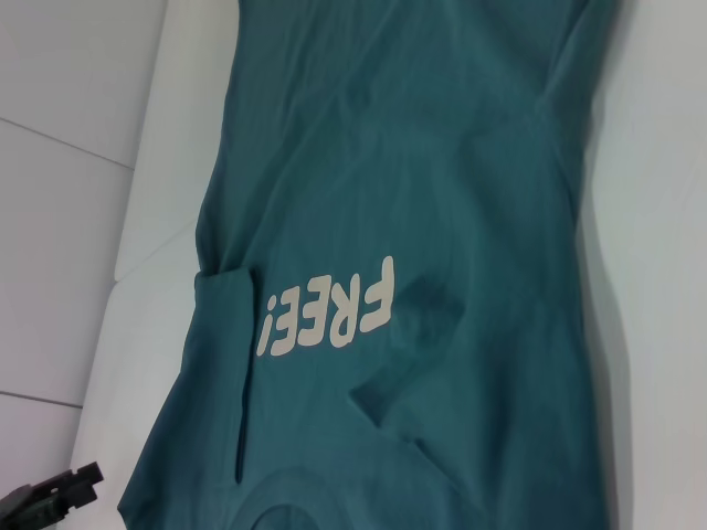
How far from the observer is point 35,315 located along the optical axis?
3.285 ft

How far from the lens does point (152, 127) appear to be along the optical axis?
1112 millimetres

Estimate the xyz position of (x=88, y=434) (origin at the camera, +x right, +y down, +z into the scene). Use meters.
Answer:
(-0.369, 0.226, 0.919)

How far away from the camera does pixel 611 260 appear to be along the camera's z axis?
11.67 inches

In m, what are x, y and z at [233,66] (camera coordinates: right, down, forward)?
(-0.152, -0.244, 0.812)

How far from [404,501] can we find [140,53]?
1117 mm

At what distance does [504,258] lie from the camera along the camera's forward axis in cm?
32.2

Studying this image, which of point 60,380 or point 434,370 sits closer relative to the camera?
point 434,370

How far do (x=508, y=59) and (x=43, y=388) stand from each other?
2.805ft

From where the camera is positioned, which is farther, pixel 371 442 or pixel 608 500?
pixel 371 442

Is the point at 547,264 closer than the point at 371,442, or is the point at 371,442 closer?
the point at 547,264

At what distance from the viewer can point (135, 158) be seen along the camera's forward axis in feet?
3.877

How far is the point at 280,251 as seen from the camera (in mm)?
568

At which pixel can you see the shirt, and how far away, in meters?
(419, 166), 0.434 meters

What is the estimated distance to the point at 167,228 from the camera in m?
0.891

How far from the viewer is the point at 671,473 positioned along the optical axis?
25.0cm

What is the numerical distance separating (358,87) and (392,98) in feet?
0.192

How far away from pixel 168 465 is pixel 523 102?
46.6 centimetres
